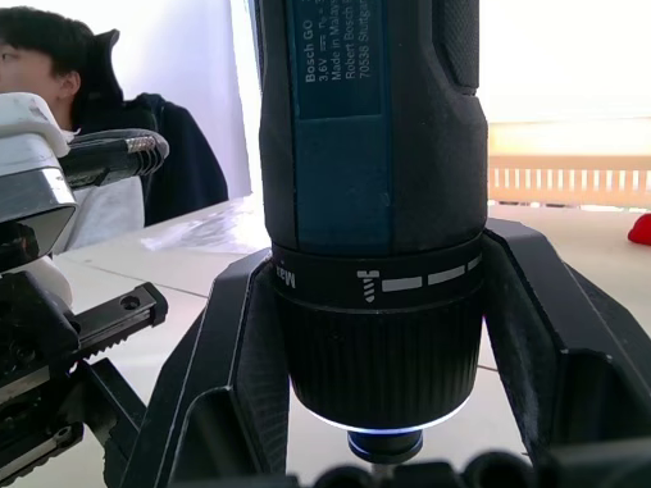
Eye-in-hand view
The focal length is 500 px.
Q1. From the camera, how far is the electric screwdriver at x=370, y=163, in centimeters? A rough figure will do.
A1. 7

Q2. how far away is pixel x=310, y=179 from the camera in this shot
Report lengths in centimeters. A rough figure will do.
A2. 7

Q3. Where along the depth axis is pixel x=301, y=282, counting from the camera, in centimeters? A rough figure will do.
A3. 8

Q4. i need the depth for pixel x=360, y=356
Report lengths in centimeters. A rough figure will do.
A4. 8

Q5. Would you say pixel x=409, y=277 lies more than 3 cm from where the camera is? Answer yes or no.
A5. Yes.

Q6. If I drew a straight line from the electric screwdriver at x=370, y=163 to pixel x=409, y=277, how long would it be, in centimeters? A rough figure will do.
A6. 2

